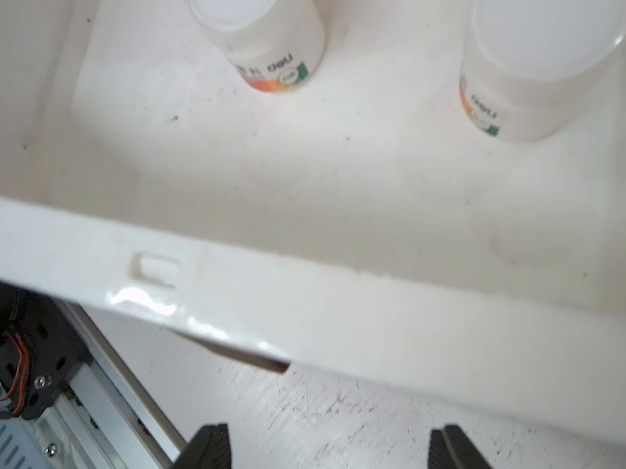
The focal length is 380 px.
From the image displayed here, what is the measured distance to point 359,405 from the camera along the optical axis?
10.07 inches

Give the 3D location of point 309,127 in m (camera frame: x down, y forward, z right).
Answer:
(-0.039, 0.146, -0.001)

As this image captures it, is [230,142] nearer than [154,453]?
Yes

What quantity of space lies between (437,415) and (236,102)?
0.213 m

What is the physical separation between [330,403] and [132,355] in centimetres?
16.7

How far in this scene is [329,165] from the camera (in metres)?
0.142

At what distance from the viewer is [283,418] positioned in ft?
0.883

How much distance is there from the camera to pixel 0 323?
1.130ft

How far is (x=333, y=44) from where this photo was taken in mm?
146

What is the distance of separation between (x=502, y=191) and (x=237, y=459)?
250 millimetres

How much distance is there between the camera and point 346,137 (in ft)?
0.463

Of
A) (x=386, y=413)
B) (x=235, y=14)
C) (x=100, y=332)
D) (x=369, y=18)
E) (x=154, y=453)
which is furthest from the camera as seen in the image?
(x=100, y=332)

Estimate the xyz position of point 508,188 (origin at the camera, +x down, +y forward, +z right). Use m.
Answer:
(-0.014, 0.122, 0.066)

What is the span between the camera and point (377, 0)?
14.3cm

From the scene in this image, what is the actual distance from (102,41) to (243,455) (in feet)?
0.824

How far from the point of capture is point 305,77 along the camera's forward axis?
5.71 inches

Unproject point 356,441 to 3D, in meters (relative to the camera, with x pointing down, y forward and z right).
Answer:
(0.129, 0.252, 0.030)

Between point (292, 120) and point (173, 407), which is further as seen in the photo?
point (173, 407)

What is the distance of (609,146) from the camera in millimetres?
113

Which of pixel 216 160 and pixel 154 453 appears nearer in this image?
pixel 216 160

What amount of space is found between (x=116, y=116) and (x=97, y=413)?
0.802 ft

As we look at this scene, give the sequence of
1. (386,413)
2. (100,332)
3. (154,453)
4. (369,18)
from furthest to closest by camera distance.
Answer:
1. (100,332)
2. (154,453)
3. (386,413)
4. (369,18)

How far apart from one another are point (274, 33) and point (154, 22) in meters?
0.079
